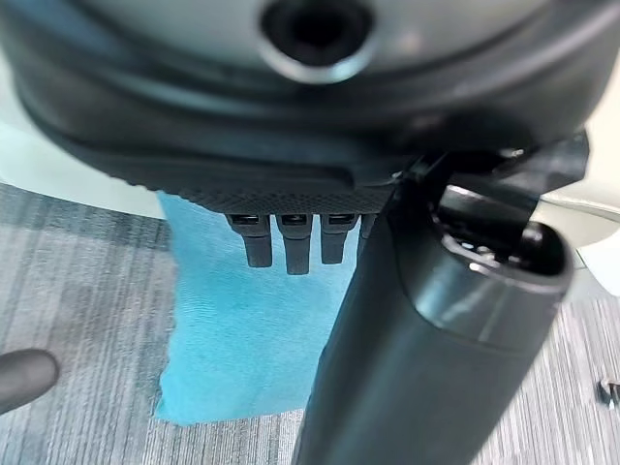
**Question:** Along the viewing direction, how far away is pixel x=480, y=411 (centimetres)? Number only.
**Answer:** 7.5

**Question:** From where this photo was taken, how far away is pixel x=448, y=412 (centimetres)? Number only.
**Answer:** 7.6

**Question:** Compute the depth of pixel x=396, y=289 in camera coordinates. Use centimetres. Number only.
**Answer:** 7.1

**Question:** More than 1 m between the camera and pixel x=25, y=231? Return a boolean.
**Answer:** False

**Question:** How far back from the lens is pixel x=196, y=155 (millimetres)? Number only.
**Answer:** 66

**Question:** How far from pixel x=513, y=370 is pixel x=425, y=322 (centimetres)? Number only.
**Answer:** 2.6

